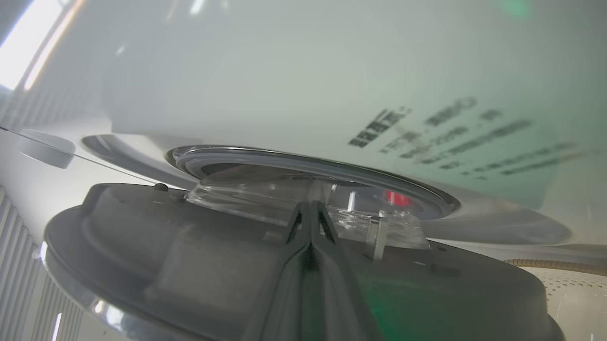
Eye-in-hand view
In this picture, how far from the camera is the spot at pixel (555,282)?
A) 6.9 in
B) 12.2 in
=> B
